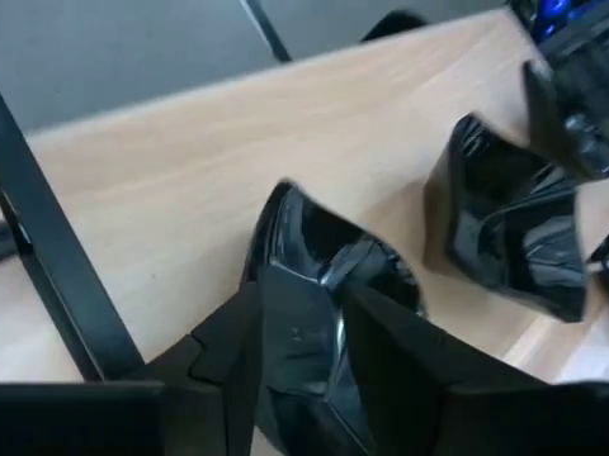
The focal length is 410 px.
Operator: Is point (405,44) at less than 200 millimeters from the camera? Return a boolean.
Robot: false
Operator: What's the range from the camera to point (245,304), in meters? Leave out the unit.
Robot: 0.089
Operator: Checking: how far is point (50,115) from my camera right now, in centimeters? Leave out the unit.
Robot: 104.8
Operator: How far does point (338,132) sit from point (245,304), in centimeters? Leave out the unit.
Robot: 14.9
